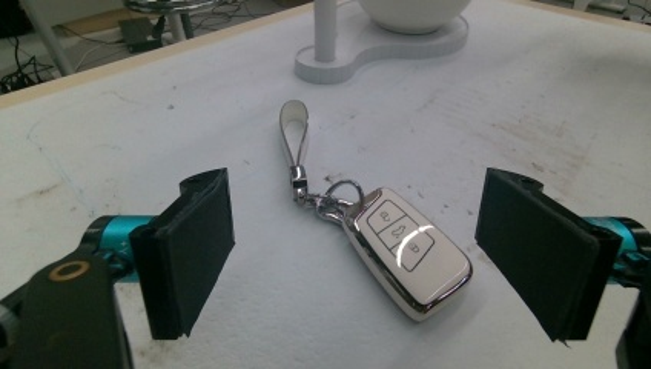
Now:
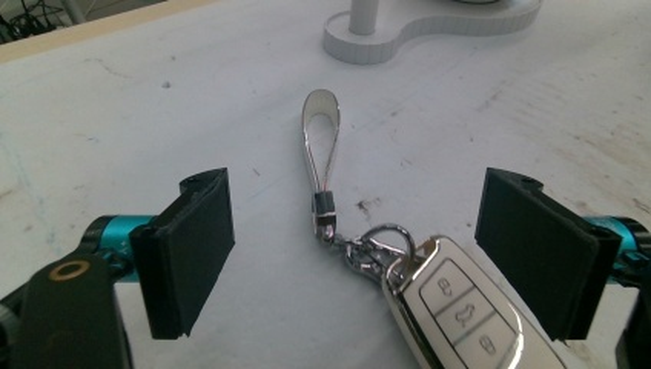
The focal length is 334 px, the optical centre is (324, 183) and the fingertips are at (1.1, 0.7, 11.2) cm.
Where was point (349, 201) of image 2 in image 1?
[318, 176]
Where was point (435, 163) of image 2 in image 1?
[384, 148]
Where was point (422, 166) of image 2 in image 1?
[374, 151]
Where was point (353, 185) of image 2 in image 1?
[321, 166]
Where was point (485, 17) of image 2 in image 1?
[423, 44]
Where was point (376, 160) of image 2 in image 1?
[339, 148]
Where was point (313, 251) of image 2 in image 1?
[292, 211]
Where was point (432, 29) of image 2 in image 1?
[382, 56]
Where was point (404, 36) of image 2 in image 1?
[359, 61]
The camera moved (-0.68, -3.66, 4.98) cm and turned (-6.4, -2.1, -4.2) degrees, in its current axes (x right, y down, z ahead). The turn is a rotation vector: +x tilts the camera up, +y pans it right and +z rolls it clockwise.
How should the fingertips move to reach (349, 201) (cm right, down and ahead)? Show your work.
Match in image 1: (318, 176)
Lens distortion: small
With the camera's turn undone = (318, 176) rotated by (6.4, 2.1, 4.2) degrees = (332, 138)
Disparity in y = 138 − 201 = -63 px
Pixels from centre = 138 − 183 = -45 px
Depth = (focal length × move down − pixels from centre × move ahead) / disparity = (334 × (-3.66) − (-45) × 4.98) / (-63) = (-1222.44 − (-224.1)) / (-63) = -998.34 / (-63) = 15.8 cm
Right of the camera = (x − centre x) × depth / focal length = (349 − 324) × 15.8 / 334 = 1.2 cm
Down from the camera = (y − centre y) × depth / focal length = (201 − 183) × 15.8 / 334 = 0.9 cm
Offset = (right, down, depth) − fingertips = (1.2, 0.9, 15.8) − (1.1, 0.7, 11.2) = (0.1, 0.2, 4.6) cm
Is that point where the fingertips would close? no
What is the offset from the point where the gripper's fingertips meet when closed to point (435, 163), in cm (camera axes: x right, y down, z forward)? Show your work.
Match in image 1: (384, 148)
Lens distortion: small
With the camera's turn undone = (384, 148) rotated by (6.4, 2.1, 4.2) degrees = (402, 114)
Disparity in y = 114 − 163 = -49 px
Pixels from centre = 114 − 183 = -69 px
Depth = (focal length × move down − pixels from centre × move ahead) / disparity = (334 × (-3.66) − (-69) × 4.98) / (-49) = (-1222.44 − (-343.62)) / (-49) = -878.82 / (-49) = 17.9 cm
Right of the camera = (x − centre x) × depth / focal length = (435 − 324) × 17.9 / 334 = 5.9 cm
Down from the camera = (y − centre y) × depth / focal length = (163 − 183) × 17.9 / 334 = -1.1 cm
Offset = (right, down, depth) − fingertips = (5.9, -1.1, 17.9) − (1.1, 0.7, 11.2) = (4.8, -1.8, 6.7) cm
Is that point where the fingertips would close? no
